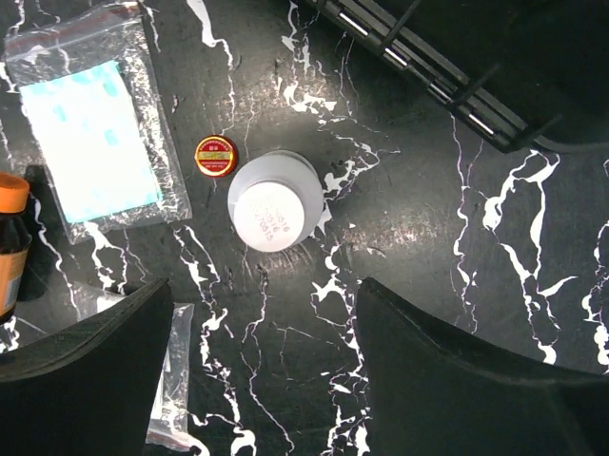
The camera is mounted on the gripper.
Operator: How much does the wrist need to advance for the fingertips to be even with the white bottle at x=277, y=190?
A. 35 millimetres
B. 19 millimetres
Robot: A
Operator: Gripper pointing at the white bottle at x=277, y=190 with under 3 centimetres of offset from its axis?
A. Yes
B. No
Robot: A
